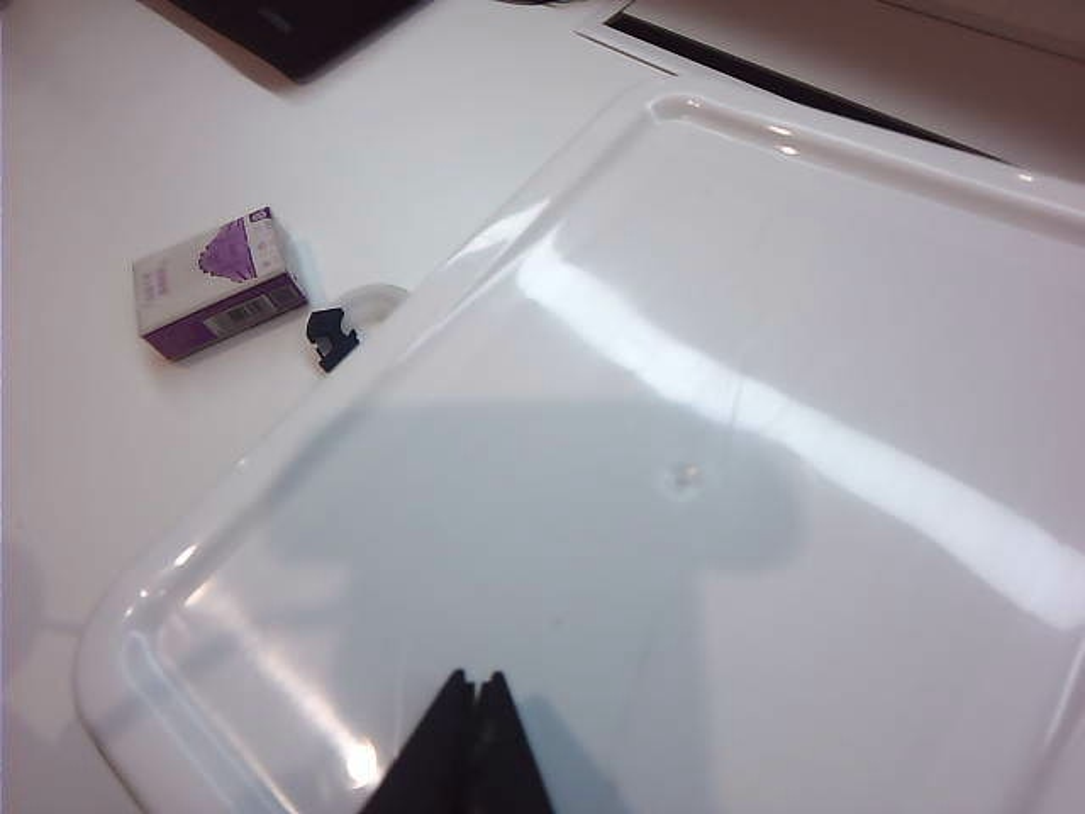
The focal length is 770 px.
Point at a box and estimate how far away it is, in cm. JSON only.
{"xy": [224, 280], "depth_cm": 36.2}
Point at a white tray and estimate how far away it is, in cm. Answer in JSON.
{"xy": [709, 457], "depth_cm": 28.7}
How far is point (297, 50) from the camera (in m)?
0.48
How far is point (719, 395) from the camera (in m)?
0.30
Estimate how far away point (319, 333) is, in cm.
34.5
